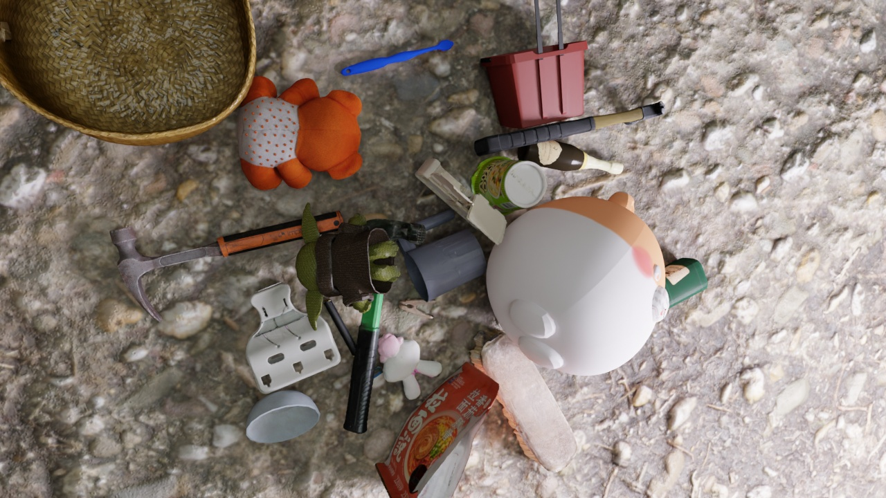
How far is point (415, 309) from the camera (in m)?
0.995
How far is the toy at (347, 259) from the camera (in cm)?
89.5
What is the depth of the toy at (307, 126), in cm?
90.9
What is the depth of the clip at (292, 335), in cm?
94.3
